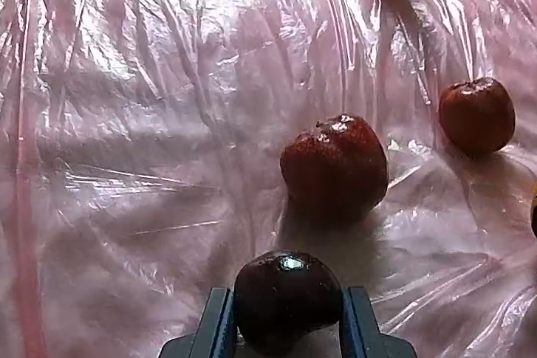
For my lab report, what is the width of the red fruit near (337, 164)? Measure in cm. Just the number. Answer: 3.3
